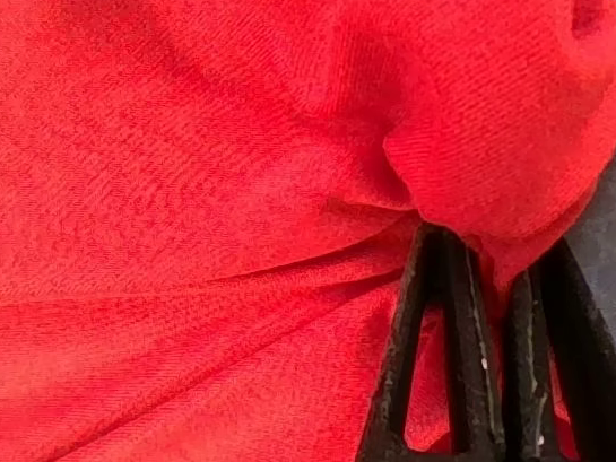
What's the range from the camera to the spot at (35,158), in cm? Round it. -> 13
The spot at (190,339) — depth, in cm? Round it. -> 14
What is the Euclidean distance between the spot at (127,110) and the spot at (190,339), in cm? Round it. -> 4
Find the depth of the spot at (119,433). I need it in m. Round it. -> 0.14
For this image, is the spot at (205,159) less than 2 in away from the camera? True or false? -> False.
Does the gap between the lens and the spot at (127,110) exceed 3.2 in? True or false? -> True.
